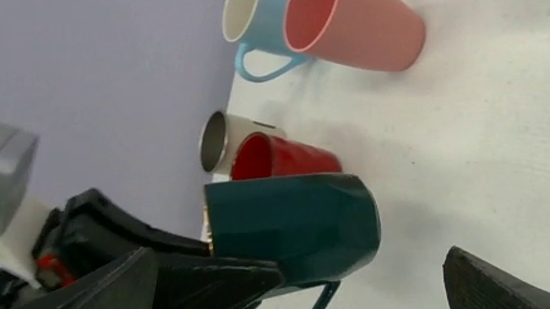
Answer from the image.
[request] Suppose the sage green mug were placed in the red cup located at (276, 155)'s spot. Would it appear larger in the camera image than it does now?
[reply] no
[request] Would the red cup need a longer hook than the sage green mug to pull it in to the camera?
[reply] yes
